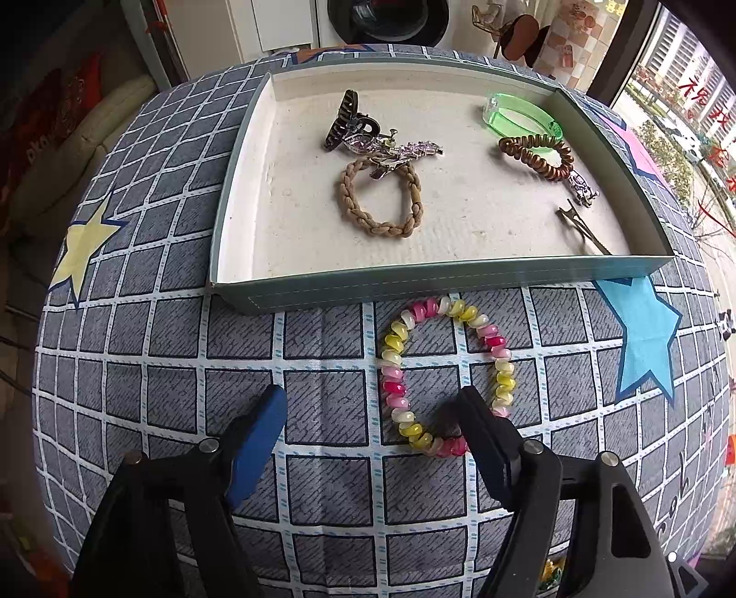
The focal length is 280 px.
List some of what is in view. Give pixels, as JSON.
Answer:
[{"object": "pink-yellow bead bracelet", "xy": [444, 372]}]

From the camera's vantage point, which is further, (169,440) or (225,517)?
(169,440)

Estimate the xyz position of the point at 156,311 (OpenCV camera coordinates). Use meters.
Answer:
(-0.126, -0.002, 0.132)

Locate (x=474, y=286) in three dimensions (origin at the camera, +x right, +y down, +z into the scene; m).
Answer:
(0.048, -0.013, 0.127)

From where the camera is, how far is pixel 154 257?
0.144 metres

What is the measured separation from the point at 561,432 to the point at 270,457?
0.144 metres

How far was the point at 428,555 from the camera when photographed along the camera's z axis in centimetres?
9.5

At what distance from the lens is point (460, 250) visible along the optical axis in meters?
0.141

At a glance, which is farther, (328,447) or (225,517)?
(328,447)

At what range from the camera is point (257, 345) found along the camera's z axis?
0.417 feet

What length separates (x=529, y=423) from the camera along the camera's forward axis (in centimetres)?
11.6

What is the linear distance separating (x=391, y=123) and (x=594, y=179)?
0.182 meters

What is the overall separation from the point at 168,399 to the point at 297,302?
9.0cm

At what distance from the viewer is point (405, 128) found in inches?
6.82

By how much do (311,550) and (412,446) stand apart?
71 mm

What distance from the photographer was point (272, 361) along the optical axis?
12.5 centimetres

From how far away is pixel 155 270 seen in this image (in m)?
0.141

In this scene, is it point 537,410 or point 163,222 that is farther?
point 163,222
